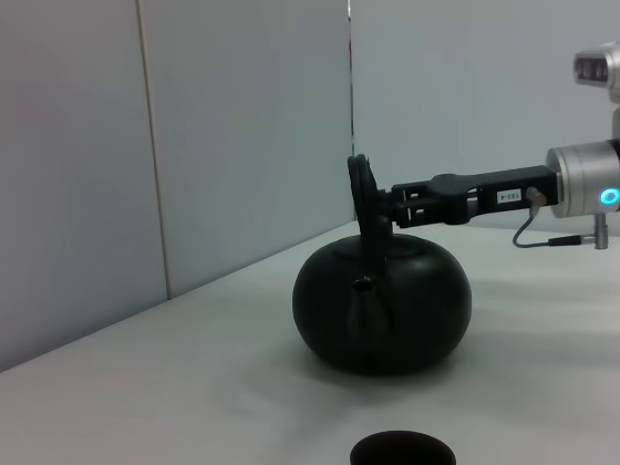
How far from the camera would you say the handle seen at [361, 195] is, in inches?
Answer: It's about 18.7in away.
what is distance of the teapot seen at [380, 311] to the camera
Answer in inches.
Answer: I'd estimate 17.5in.
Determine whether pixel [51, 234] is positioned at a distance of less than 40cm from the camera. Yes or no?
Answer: No
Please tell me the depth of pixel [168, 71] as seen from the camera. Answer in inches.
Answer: Maybe 26.2in.
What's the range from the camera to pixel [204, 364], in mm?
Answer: I'd estimate 526mm.
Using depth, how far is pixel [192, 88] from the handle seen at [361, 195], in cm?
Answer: Roughly 29.8cm in a straight line.
